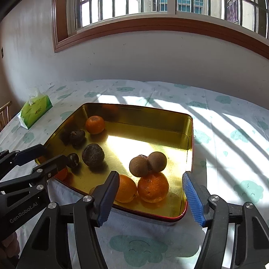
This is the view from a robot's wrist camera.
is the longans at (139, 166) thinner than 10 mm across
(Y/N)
N.
